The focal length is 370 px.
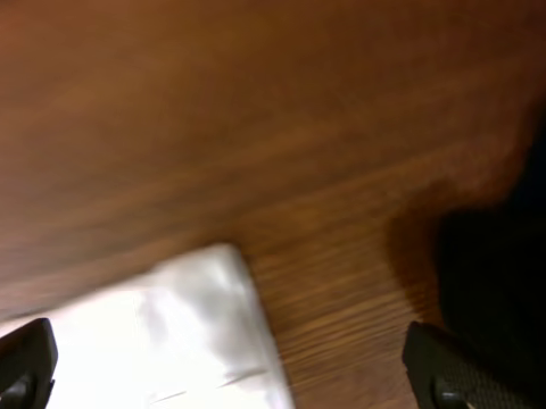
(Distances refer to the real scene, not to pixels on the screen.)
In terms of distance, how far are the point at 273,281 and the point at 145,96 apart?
91 mm

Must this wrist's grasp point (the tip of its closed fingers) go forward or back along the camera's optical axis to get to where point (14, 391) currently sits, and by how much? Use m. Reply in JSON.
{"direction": "back", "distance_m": 0.020}

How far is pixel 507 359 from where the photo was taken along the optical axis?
0.431 feet

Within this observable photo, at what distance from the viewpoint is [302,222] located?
144 mm

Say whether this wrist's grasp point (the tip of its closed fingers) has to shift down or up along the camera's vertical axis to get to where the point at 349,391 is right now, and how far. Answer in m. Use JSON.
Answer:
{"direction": "down", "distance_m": 0.035}

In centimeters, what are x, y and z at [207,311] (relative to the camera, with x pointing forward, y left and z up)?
(13.9, 2.5, -4.1)

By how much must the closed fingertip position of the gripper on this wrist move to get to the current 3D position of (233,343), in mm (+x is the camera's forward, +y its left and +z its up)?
(44, 6, -18)

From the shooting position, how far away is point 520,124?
5.87 inches

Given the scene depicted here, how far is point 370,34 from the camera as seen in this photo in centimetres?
15.1

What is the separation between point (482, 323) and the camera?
133 mm

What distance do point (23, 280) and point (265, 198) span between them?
0.103m

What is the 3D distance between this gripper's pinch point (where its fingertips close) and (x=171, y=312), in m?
0.054

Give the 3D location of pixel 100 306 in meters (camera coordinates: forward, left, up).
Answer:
(0.139, 0.068, -0.040)

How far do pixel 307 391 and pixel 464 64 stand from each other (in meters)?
0.140

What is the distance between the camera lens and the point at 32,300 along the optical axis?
13.9 centimetres

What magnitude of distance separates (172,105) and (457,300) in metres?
0.129

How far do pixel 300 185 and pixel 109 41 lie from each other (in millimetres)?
100

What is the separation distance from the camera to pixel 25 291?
0.139 meters

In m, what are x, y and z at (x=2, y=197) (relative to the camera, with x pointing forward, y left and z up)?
(0.142, 0.112, 0.003)

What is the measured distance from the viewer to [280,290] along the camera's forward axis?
0.465 ft

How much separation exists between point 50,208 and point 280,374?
0.367 feet

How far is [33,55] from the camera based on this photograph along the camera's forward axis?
0.482ft
